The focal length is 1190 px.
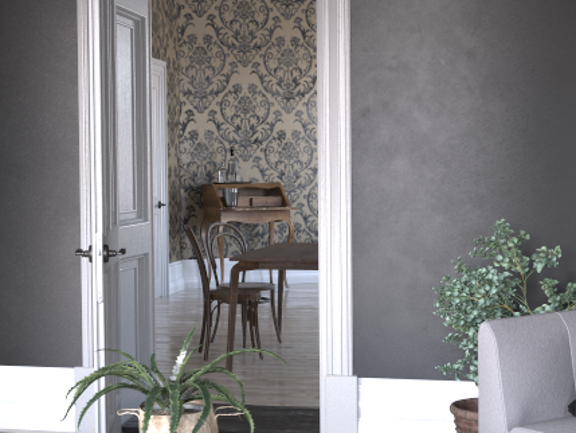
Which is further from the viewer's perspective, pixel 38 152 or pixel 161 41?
pixel 161 41

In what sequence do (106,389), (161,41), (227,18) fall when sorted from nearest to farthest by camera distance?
1. (106,389)
2. (161,41)
3. (227,18)

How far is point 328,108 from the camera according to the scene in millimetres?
5805

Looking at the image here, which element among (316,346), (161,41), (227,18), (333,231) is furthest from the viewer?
(227,18)

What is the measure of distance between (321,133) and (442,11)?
807 mm

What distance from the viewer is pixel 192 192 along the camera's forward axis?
13680 mm

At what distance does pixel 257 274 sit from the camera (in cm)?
1400

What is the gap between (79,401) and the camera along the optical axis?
606 cm

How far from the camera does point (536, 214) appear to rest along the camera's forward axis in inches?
223

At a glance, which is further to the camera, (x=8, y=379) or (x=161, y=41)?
(x=161, y=41)

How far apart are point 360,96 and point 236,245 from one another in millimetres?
8249

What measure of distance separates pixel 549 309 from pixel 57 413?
8.66 feet

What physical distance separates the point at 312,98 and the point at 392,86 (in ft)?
28.0

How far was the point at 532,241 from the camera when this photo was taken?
567 cm

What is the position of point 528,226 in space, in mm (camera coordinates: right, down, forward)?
(1112, 47, 5669)

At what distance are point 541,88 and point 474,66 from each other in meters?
0.32

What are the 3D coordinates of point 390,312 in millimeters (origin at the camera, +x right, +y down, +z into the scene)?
(487, 462, 5801)

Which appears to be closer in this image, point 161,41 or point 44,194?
point 44,194

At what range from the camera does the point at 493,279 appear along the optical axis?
186 inches

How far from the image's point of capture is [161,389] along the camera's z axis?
2.74 metres

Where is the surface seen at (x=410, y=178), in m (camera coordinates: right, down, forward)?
(0.58, -0.18, 5.76)

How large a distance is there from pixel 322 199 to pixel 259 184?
767 cm

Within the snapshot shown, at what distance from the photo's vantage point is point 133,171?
653cm
